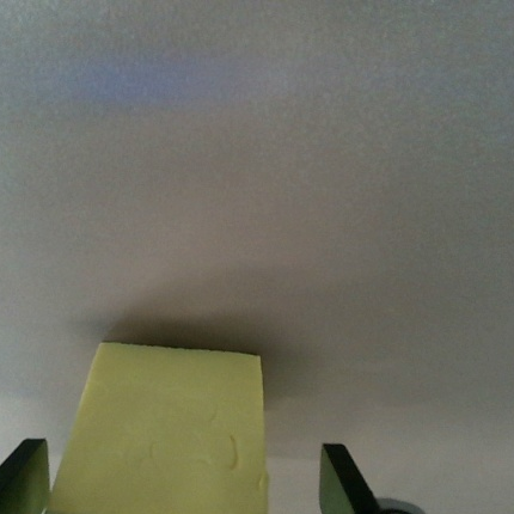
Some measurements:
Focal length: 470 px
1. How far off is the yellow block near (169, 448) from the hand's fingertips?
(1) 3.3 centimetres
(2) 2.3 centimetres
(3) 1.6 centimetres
1
